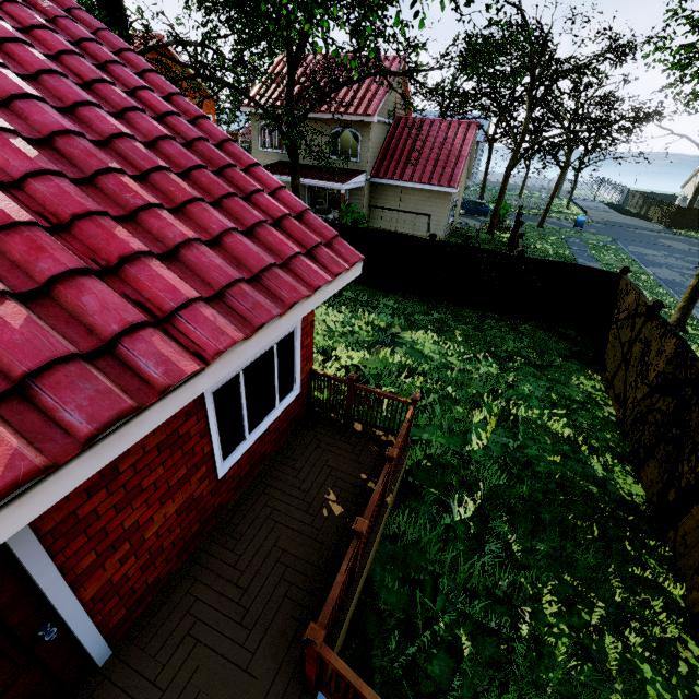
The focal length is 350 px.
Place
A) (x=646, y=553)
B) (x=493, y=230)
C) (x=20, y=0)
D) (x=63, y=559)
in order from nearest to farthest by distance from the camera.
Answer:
(x=63, y=559), (x=20, y=0), (x=646, y=553), (x=493, y=230)

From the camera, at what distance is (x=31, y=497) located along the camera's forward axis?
1.73 m

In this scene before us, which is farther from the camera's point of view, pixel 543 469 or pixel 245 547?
pixel 543 469

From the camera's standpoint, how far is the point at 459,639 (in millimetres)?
4371

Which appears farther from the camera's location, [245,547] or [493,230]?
[493,230]

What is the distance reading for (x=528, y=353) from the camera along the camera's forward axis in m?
10.6

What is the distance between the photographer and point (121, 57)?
4855 mm

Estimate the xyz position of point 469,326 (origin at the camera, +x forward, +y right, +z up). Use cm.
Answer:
(1188, 406, 80)

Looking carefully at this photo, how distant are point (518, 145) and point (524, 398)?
66.4ft

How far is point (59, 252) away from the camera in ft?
7.87

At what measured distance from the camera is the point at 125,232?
2863 mm

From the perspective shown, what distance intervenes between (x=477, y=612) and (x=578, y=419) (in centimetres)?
556

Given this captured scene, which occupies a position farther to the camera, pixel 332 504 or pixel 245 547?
pixel 332 504

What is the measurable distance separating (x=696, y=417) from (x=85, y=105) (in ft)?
31.4

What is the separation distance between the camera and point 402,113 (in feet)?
77.2

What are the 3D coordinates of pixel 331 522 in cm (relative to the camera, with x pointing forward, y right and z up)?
(475, -24, -235)

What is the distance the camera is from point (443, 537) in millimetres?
5406

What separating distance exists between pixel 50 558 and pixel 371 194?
2289 centimetres

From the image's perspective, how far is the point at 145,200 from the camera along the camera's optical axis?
319 cm

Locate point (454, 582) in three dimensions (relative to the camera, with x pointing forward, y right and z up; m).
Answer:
(4.93, 1.49, -3.29)

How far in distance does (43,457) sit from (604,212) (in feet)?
188

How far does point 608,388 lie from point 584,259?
53.8ft

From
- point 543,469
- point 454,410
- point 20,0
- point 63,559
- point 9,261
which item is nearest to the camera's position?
point 9,261
